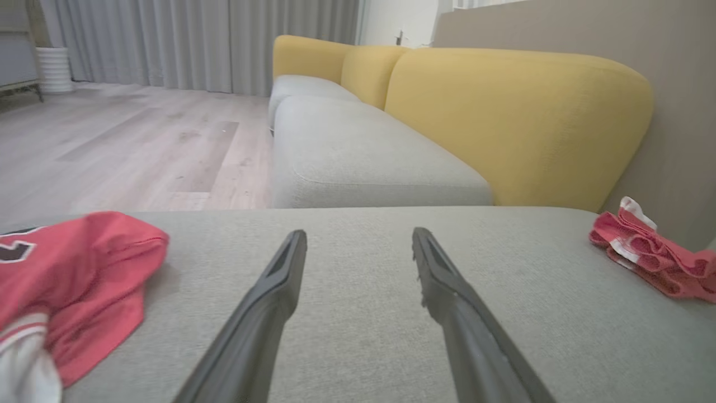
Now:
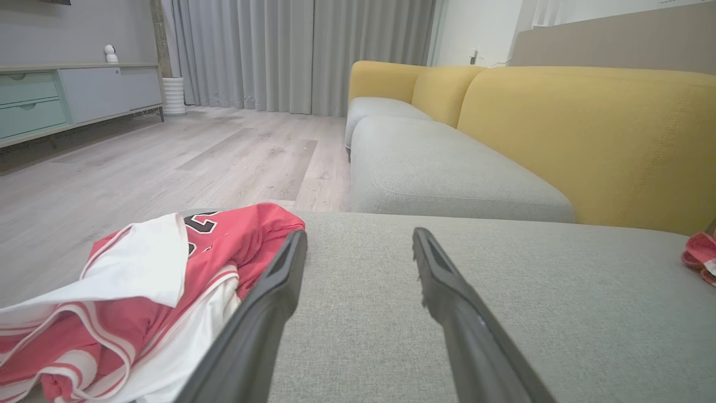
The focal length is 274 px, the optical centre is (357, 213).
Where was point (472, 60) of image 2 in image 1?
[398, 41]
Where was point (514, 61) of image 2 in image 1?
[437, 43]
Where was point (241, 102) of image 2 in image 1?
[145, 78]
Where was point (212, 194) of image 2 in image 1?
[103, 189]
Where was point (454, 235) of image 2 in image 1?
[370, 231]
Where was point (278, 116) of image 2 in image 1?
[192, 95]
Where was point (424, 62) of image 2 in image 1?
[352, 41]
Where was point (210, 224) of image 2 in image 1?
[23, 247]
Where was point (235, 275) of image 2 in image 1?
[38, 330]
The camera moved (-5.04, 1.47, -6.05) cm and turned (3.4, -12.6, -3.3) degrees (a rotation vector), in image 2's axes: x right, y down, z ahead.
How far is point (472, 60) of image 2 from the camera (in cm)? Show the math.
Match in image 1: (398, 41)
Lens distortion: small
With the camera's turn undone = (398, 41) rotated by (-3.4, 12.6, 3.3) degrees = (470, 57)
Disparity in y = 57 - 60 = -3 px, too small to triangulate
Estimated depth: about 214.7 cm
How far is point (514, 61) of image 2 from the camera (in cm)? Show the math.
Match in image 1: (437, 43)
Lens distortion: small
With the camera's turn undone = (437, 43) rotated by (-3.4, 12.6, 3.3) degrees = (514, 56)
Disparity in y = 56 - 61 = -5 px, too small to triangulate
Estimated depth: about 159.6 cm
